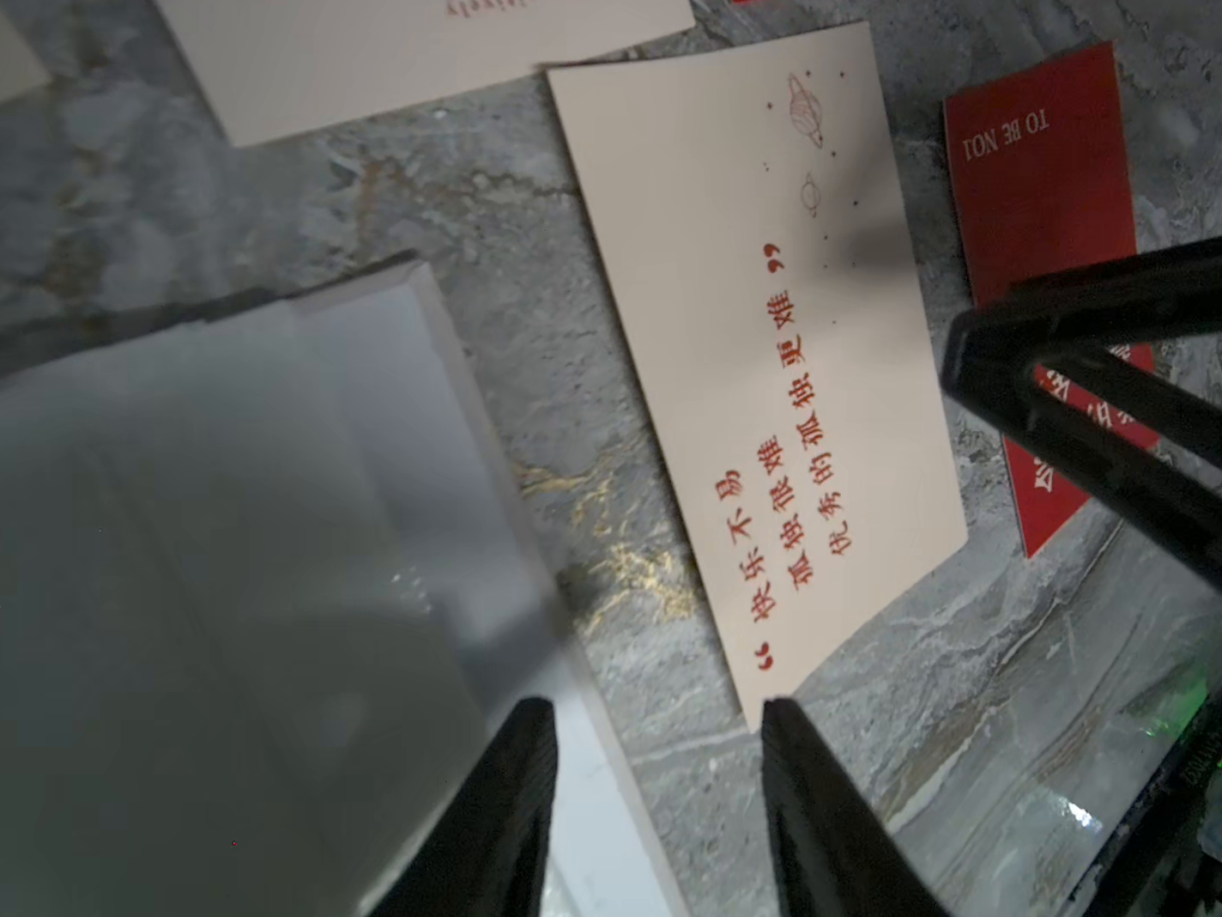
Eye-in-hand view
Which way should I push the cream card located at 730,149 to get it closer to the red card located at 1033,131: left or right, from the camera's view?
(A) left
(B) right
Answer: (B)
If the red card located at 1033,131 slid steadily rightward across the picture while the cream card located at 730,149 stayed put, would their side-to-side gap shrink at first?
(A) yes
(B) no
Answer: (B)
